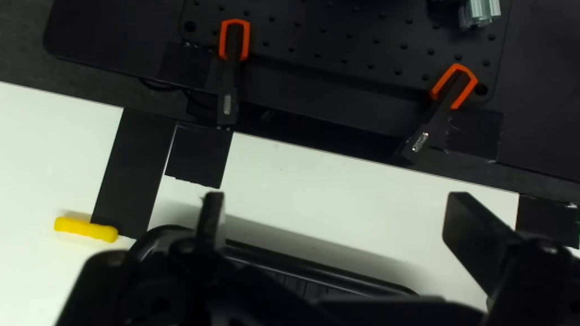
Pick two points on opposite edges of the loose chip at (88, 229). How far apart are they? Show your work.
True size ~ 5.6 cm
Edges: (55, 222), (117, 236)
Apparent size = sqrt((117 - 55)**2 + (236 - 222)**2) = 64 px
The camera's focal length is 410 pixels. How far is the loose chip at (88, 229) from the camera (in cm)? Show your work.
Depth = focal length * true size / apparent size = 410 * 5.6 / 64 = 35.9 cm
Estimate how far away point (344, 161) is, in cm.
35.0
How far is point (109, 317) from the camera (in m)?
0.088
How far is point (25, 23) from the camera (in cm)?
132.3
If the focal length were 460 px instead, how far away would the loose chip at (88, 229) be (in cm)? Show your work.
Depth = focal length * true size / apparent size = 460 * 5.6 / 64 = 40.2 cm
